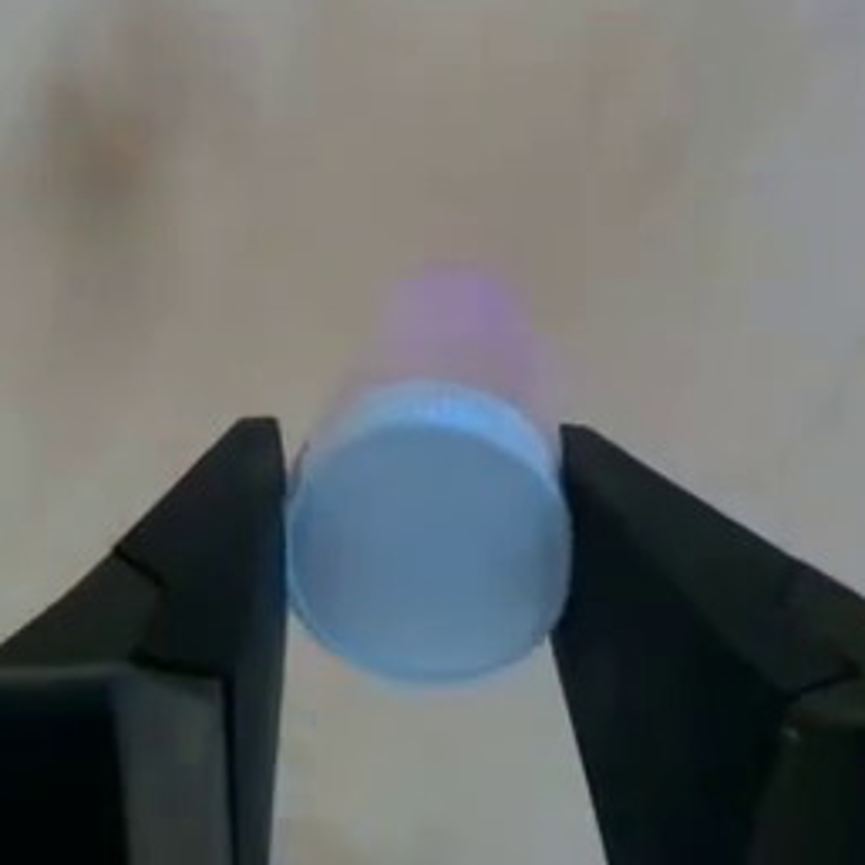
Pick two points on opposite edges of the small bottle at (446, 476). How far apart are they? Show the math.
Physical size ≈ 2.1 cm
Edge pixels: (294, 476), (557, 476)
Size in the image = 557 - 294 = 263 px
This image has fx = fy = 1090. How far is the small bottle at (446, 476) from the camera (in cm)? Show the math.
Distance from the camera = focal length * physical size / size in the image = 1090 * 2.1 / 263 = 8.7 cm
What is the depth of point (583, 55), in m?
0.175
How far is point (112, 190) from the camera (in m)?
0.183
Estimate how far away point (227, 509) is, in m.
0.085
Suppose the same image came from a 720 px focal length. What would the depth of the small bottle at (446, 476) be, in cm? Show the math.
Distance from the camera = focal length * physical size / size in the image = 720 * 2.1 / 263 = 5.7 cm
